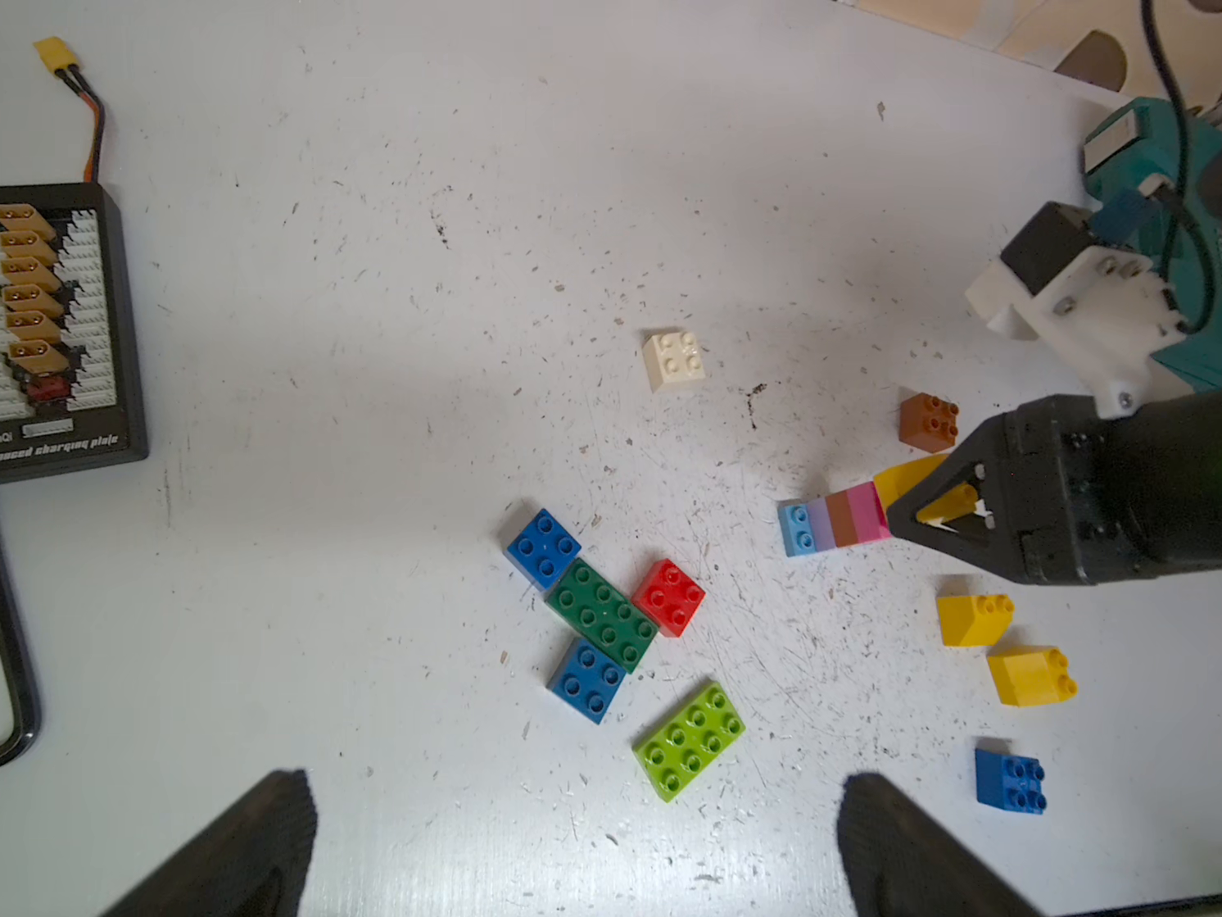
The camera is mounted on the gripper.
gripper opening for the blue square at pixel (587, 681) - 3.2 centimetres
